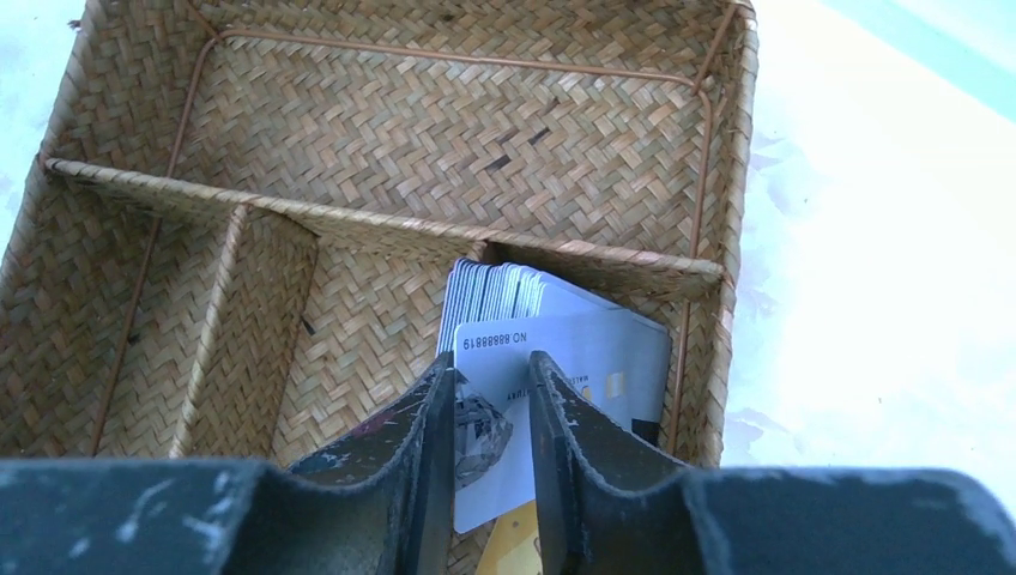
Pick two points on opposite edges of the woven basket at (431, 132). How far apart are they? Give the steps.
Real size ≈ 26.4 cm
Edges: (14, 232), (738, 232)
Size in pixels = 738 − 14 = 724 px
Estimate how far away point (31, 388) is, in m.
0.208
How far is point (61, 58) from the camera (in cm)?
27.1
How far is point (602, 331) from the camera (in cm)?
17.8
